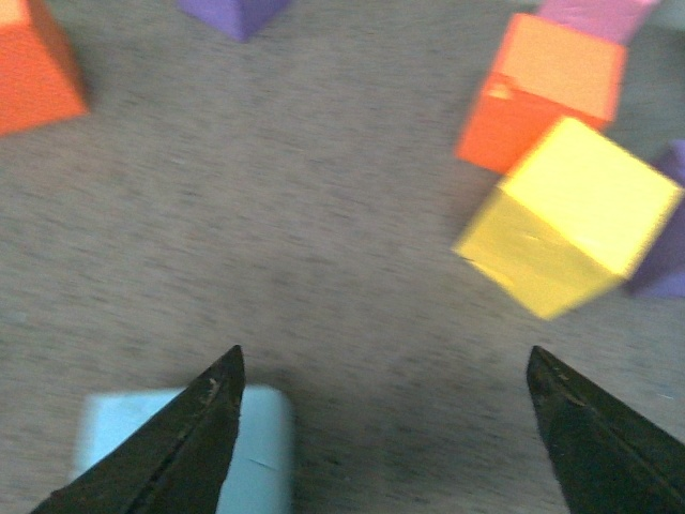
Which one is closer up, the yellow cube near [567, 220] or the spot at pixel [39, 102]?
the yellow cube near [567, 220]
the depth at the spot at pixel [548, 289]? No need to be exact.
around 188 mm
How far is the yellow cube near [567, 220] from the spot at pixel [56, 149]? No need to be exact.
around 255 mm
